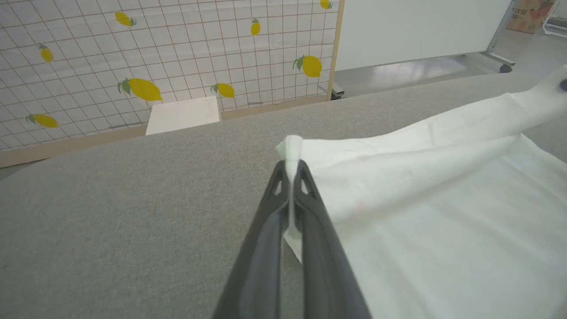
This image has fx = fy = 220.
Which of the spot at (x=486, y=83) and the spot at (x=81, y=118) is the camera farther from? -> spot at (x=81, y=118)
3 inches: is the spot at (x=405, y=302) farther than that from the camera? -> Yes.
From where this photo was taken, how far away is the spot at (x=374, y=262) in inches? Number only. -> 7.3
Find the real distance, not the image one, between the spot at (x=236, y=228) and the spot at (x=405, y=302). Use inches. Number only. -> 6.0
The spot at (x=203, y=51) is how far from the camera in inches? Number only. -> 27.0
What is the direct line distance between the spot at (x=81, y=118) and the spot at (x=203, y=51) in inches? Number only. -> 19.2
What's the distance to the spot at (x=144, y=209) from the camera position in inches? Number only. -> 9.0
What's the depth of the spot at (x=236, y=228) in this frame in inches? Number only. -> 8.3
